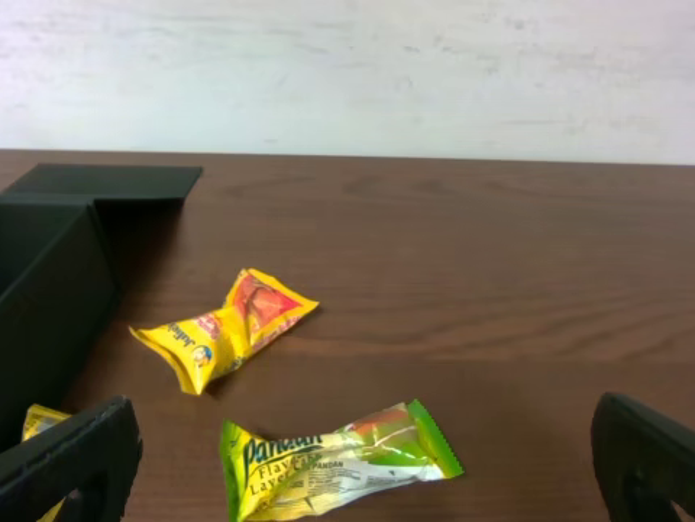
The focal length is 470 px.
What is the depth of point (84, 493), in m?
0.084
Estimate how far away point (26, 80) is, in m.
0.572
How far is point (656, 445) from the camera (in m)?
0.074
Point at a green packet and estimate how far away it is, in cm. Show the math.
Location: (293, 477)
Opposite edges: (225, 473), (451, 449)
Apparent span = sqrt((451 - 225)^2 + (473 - 449)^2) = 227 px
True span: about 11.6 cm
Depth = focal length * true span / apparent span = 470 * 11.6 / 227 = 24.0 cm
